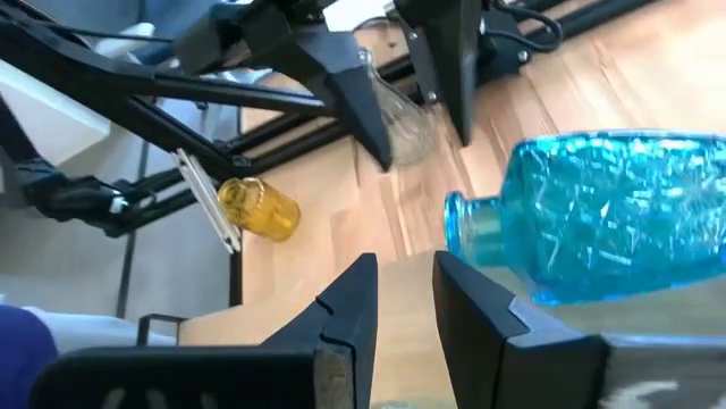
Query: A time-of-flight sensor at the camera times light round trips. Which gives the shorter round trip: the blue vase at pixel (601, 223) or the yellow vase at pixel (263, 211)?
Result: the blue vase
Query: Taking error as where the robot ended minus where it should be, in image x increasing rightward: if it should be at the blue vase at pixel (601, 223) but ended at the yellow vase at pixel (263, 211), is the error positive or negative?
Result: negative
Query: Numbering the items starting from the image's left edge, which gets number 1, the yellow vase at pixel (263, 211) or the blue vase at pixel (601, 223)?
Result: the yellow vase
Query: If the lens is focused on the blue vase at pixel (601, 223), should I tell the photographer to turn the focus farther or nearer to sharpen the yellow vase at pixel (263, 211)?
Result: farther
